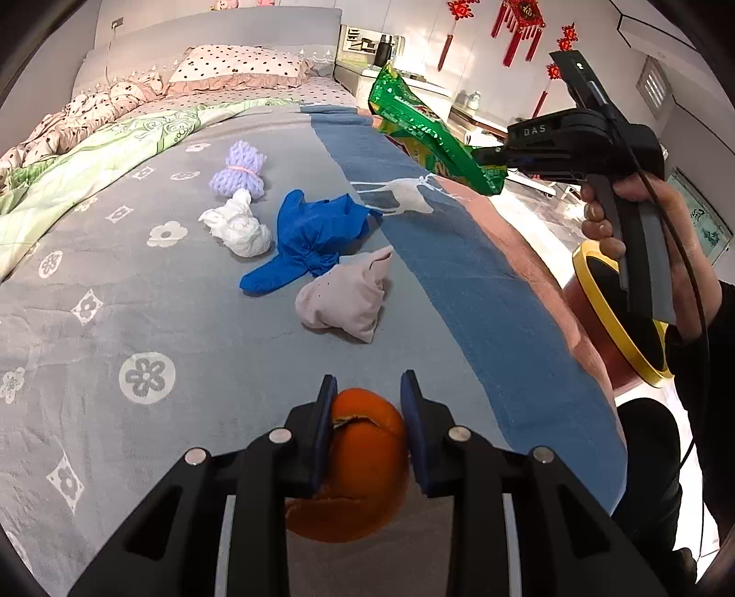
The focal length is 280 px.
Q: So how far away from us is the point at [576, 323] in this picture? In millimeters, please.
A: Approximately 267mm.
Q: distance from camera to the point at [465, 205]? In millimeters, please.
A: Approximately 344mm.
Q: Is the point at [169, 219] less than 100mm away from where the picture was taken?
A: Nope.
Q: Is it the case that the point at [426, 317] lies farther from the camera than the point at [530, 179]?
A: Nope.
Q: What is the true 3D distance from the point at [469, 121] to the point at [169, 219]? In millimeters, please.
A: Approximately 2077mm.
